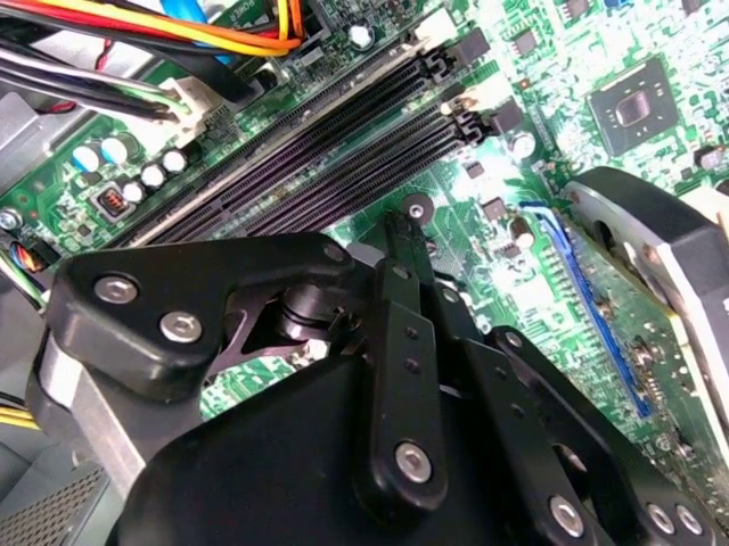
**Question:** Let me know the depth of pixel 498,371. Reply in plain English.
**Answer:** Pixel 498,371 sits about 9.5 cm away.

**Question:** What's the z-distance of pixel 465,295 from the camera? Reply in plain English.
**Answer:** Roughly 16.7 cm from the viewpoint.

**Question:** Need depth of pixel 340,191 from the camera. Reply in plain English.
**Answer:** I'd say 14.6 cm.

